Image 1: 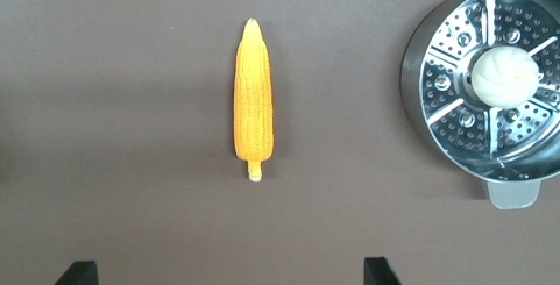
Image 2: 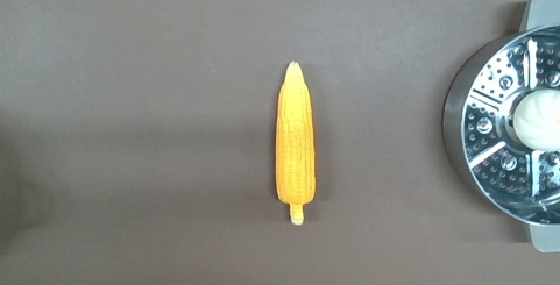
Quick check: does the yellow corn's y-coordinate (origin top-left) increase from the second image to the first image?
No.
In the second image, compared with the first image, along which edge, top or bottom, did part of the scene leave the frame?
Bottom.
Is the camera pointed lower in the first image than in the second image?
Yes.
